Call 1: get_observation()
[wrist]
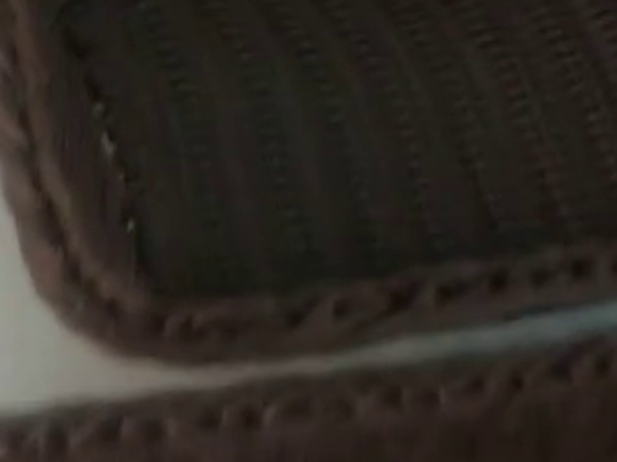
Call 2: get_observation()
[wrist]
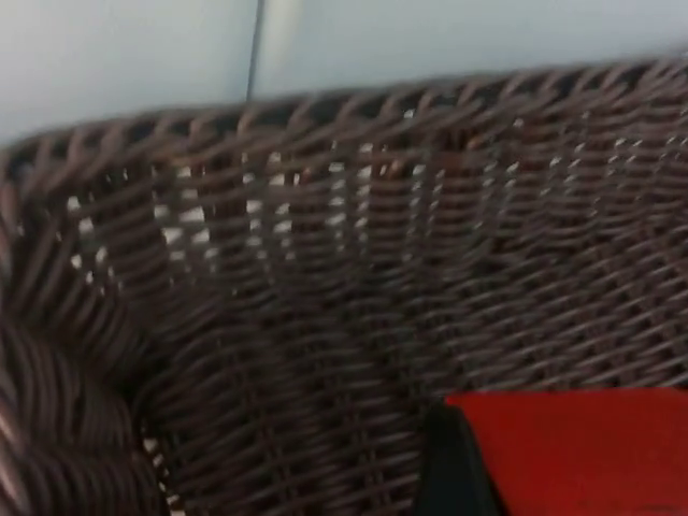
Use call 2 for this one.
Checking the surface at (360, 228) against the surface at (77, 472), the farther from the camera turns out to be the surface at (360, 228).
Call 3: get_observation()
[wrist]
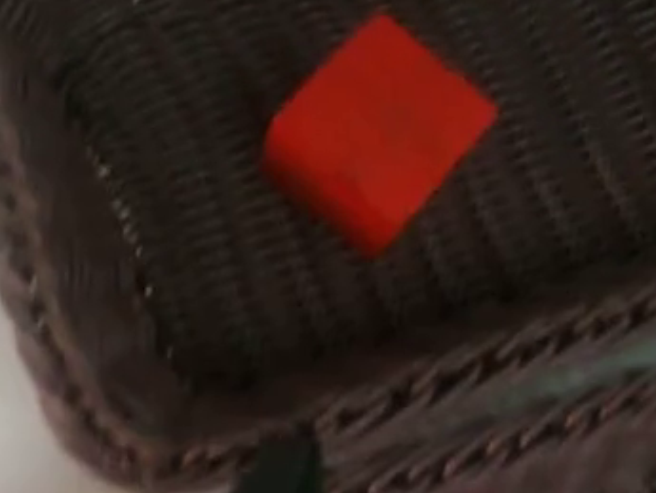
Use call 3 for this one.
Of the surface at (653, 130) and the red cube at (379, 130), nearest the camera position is the red cube at (379, 130).
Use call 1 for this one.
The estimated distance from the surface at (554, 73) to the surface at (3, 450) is 9.4 inches.
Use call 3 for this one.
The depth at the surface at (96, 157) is 15.0 inches.
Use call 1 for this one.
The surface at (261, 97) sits 16.0 inches from the camera.
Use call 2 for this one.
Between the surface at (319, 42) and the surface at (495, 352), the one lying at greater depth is the surface at (319, 42).
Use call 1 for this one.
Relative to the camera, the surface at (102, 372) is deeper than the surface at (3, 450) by 3.2 inches.
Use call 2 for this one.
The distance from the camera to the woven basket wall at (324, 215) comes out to 7.0 inches.
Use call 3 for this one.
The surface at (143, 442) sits 11.8 inches from the camera.
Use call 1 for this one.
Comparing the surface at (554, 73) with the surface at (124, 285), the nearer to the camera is the surface at (124, 285).
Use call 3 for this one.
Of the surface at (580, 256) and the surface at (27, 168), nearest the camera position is the surface at (27, 168).
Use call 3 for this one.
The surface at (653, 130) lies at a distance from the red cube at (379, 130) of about 4.9 inches.
